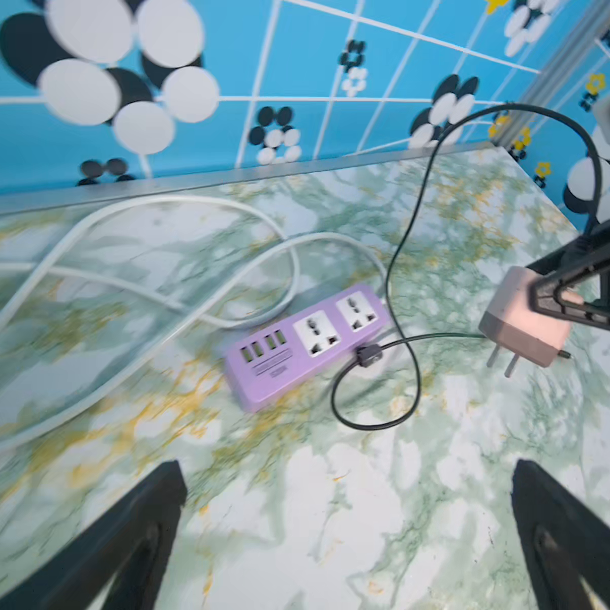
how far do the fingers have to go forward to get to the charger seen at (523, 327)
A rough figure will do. 11 cm
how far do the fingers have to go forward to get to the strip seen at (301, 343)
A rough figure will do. 19 cm
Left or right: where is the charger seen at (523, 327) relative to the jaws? right
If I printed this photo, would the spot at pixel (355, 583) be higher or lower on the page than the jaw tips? lower
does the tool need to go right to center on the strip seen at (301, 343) no
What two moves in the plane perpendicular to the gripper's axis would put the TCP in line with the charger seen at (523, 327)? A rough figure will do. 11 cm right; 2 cm down
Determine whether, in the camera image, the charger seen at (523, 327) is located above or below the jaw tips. above
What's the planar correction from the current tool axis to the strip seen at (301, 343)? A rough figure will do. 4 cm left; 9 cm down
